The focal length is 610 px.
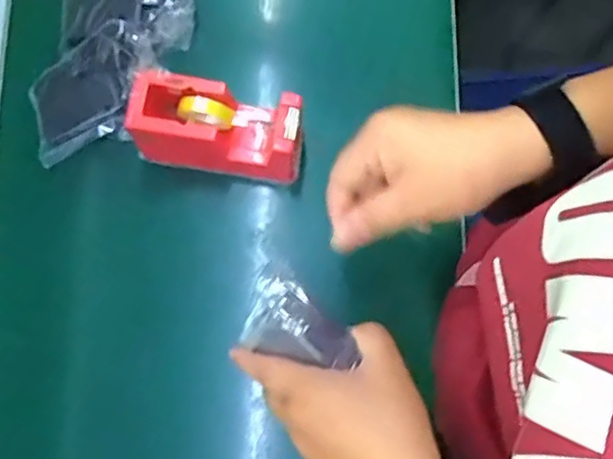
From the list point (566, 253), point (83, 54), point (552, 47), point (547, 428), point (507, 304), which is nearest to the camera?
point (547, 428)

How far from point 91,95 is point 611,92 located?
1.261ft

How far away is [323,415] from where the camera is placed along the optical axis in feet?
1.081

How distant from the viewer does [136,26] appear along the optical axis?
1.649 feet

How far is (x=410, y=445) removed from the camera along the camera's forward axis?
1.036 ft

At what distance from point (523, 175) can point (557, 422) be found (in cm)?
13.8

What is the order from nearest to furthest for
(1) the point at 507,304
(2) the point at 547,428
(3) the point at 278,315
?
(2) the point at 547,428 → (1) the point at 507,304 → (3) the point at 278,315

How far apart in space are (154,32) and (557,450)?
0.447 meters

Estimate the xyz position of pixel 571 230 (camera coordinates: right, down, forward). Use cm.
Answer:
(10.2, 0.0, 23.7)

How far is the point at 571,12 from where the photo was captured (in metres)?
0.824

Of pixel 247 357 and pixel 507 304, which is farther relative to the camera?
pixel 247 357

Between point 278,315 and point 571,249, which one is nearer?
point 571,249

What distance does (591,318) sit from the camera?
0.691 feet

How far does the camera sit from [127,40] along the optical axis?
0.497 metres

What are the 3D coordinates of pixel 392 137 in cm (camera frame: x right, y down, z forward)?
(4.4, -4.7, 31.6)

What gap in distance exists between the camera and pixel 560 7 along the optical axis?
0.816 meters

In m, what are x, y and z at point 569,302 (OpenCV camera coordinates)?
(0.095, 0.027, 0.223)

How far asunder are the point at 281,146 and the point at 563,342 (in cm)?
28.3

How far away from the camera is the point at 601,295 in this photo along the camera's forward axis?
0.209 meters

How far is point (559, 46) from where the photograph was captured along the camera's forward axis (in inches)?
35.05

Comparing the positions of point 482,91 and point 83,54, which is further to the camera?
point 482,91

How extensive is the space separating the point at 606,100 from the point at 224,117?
0.258 meters

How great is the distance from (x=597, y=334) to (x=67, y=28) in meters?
0.487
